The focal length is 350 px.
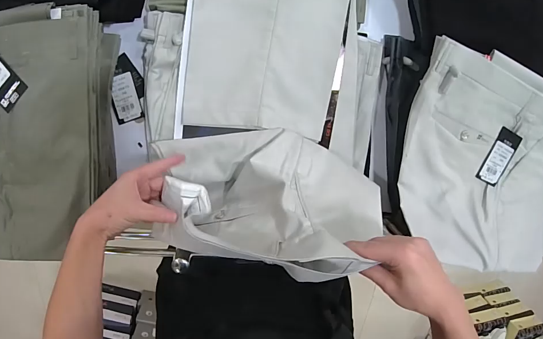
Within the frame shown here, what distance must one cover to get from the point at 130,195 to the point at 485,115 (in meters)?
0.526

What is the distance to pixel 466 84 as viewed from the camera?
0.446m

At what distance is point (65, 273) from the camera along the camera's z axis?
34.7cm

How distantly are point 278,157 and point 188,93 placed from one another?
160 mm

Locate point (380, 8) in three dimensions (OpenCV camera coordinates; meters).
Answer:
(0.188, -0.281, 0.538)

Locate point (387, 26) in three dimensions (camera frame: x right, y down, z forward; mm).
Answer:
(200, -251, 549)

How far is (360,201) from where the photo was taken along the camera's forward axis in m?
0.494

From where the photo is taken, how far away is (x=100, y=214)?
38.1cm

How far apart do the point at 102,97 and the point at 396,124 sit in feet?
1.522

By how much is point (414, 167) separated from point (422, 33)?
22.2cm

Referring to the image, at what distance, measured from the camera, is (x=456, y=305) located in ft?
1.041

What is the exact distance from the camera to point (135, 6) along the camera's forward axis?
1.547ft

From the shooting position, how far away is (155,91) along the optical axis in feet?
1.636

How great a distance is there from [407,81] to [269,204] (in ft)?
1.089

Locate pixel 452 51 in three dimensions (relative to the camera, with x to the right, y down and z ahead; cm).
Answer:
(25.2, -17.1, 42.6)

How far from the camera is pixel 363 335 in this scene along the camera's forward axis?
1548 millimetres

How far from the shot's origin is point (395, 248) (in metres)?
0.333

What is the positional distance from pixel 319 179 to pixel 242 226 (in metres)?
0.135
